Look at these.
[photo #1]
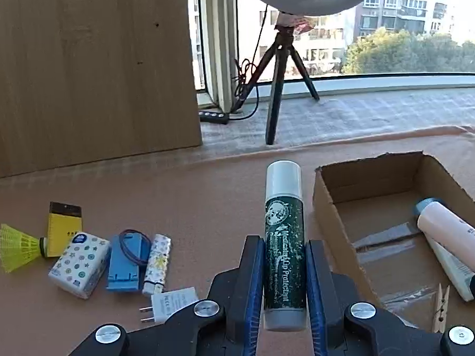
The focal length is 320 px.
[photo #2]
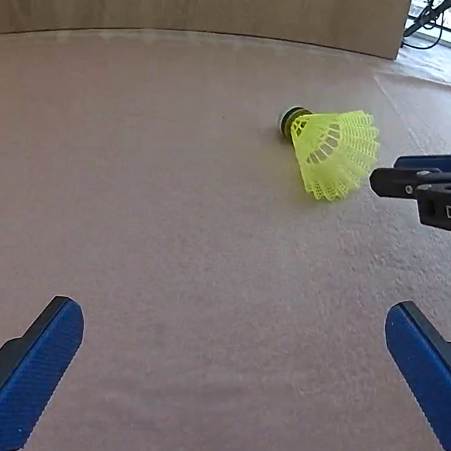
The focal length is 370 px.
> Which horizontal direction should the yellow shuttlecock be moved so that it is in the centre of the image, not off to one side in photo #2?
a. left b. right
a
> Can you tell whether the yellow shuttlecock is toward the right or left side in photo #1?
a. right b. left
b
